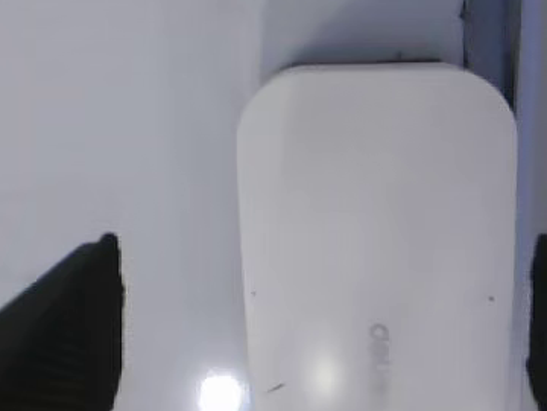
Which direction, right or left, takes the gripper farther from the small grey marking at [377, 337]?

left

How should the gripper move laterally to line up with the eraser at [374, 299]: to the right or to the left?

right

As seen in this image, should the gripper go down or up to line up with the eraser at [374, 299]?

down

